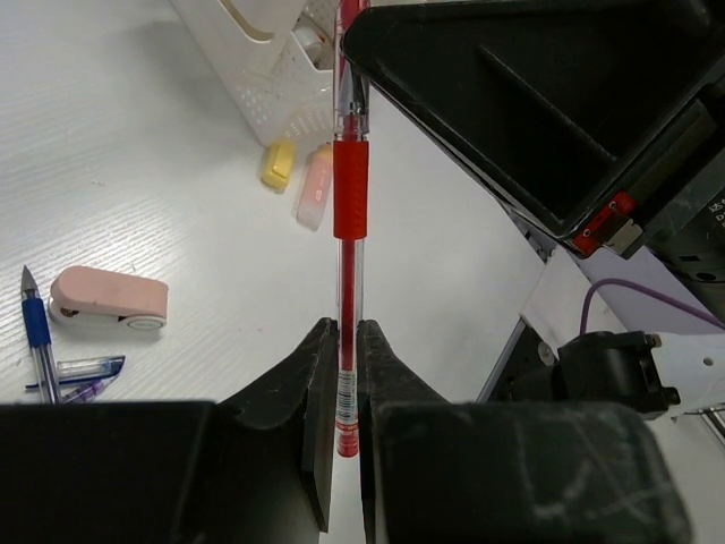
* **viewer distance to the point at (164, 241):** 32.2 cm
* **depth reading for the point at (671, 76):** 11.7 cm
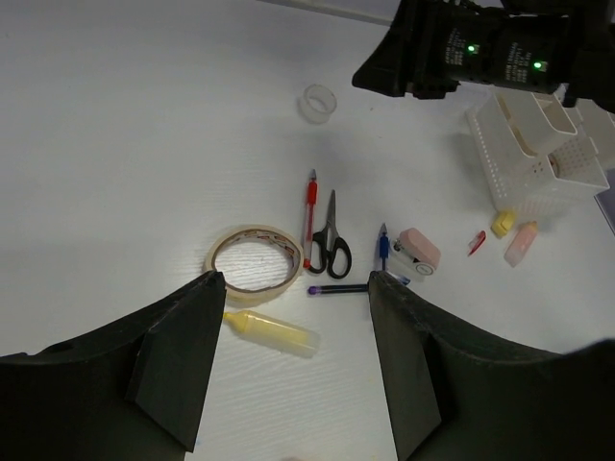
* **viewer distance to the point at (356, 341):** 40.3 cm
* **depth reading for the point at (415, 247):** 43.9 cm
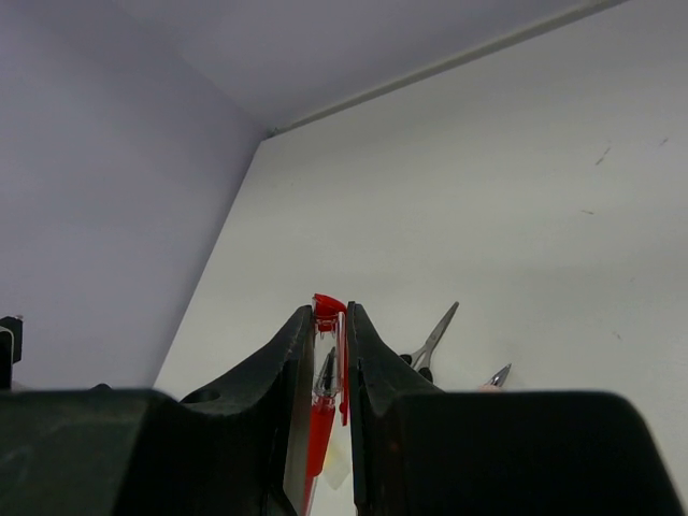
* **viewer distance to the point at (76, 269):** 66.4 cm
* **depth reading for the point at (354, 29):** 61.4 cm
